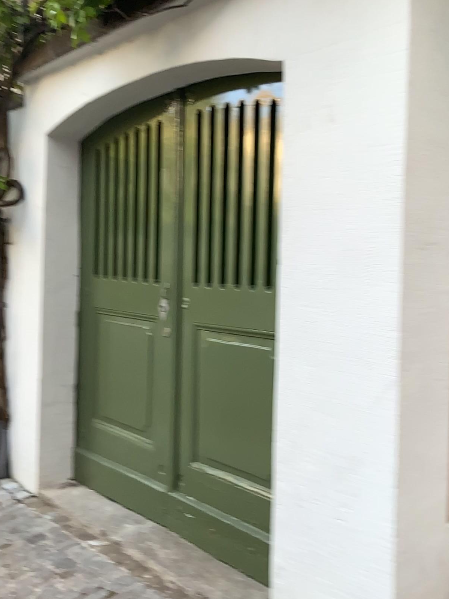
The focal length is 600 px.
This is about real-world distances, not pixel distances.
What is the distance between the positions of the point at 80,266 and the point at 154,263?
65 centimetres

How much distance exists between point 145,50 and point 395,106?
1316 millimetres

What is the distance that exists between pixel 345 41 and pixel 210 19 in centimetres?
67

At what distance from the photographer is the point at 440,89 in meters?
1.56

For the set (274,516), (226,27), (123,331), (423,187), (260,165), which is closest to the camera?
(423,187)

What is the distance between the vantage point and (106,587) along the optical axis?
227 cm

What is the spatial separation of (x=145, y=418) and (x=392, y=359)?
5.13 feet

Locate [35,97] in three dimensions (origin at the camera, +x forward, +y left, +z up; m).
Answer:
(3.23, 1.03, 1.09)

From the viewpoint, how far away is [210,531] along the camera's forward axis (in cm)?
248

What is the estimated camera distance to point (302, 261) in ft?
5.97

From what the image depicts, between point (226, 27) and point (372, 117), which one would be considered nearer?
point (372, 117)

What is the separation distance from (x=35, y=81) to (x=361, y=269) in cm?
235

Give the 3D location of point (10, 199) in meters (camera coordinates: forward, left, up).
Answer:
(3.38, 1.21, 0.57)

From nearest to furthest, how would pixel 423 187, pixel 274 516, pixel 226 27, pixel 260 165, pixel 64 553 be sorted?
pixel 423 187, pixel 274 516, pixel 226 27, pixel 260 165, pixel 64 553

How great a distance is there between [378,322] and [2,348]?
2.50 m

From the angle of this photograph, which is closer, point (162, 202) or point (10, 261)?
point (162, 202)

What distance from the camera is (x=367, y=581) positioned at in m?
1.65

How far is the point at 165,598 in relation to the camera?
2.17 metres

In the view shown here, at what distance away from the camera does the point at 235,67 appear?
81.8 inches

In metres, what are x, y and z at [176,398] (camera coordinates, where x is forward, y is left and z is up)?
(2.66, 0.21, -0.43)

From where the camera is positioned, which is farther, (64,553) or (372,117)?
(64,553)

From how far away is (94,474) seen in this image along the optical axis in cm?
316

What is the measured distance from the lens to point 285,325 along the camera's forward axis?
1.88 metres
